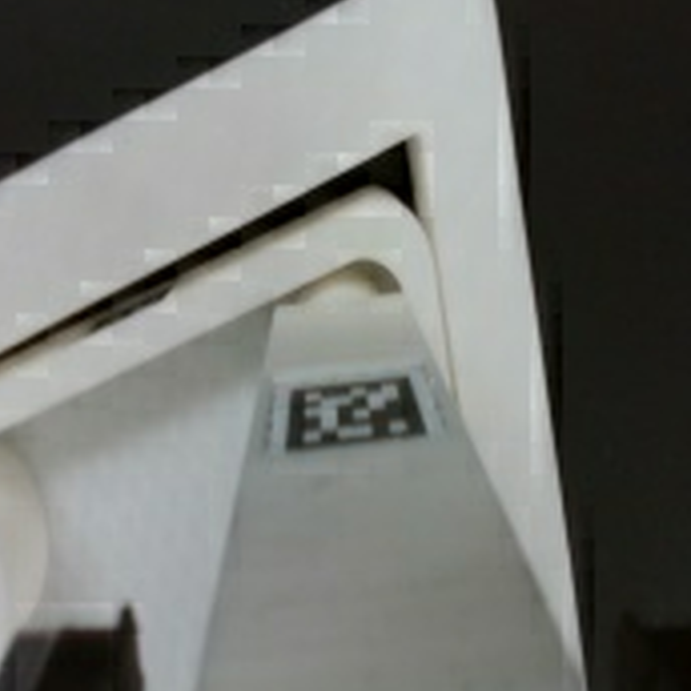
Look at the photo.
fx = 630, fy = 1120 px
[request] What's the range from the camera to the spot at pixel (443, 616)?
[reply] 0.059m
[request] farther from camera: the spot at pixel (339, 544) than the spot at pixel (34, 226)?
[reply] No
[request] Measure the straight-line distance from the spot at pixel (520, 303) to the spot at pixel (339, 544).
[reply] 0.091m
